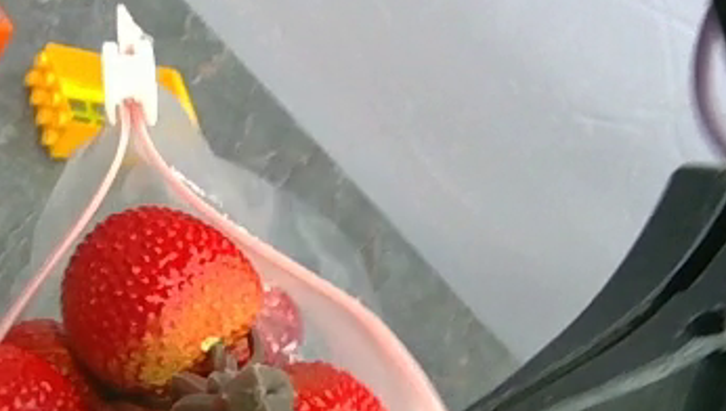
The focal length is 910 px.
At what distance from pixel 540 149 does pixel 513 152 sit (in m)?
0.021

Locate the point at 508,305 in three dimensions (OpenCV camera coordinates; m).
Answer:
(0.117, 0.084, 0.761)

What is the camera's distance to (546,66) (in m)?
0.693

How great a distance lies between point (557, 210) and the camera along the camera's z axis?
2.371 ft

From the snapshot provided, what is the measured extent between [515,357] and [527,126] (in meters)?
0.197

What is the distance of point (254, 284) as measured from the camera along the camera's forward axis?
0.174 meters

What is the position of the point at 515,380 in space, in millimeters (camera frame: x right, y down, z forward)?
(33, 39, 200)

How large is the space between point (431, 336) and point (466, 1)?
248mm

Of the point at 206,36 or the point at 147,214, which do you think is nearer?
the point at 147,214

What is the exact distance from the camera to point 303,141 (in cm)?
73.0

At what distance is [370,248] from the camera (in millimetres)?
699

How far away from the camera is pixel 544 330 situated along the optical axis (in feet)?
2.489

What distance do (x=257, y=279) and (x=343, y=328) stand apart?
0.022 meters

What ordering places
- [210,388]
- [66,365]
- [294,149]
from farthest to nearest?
[294,149], [66,365], [210,388]

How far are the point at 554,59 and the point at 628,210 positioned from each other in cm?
12.4

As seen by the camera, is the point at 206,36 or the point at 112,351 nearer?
the point at 112,351

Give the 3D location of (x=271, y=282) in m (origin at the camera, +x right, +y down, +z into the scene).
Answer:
(-0.019, 0.016, 0.186)

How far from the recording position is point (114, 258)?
166 mm

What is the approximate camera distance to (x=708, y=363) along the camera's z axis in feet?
0.656

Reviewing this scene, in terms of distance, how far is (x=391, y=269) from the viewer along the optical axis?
27.67 inches

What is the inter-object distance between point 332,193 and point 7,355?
56.2 centimetres

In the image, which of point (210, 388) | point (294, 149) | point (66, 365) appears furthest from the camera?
point (294, 149)
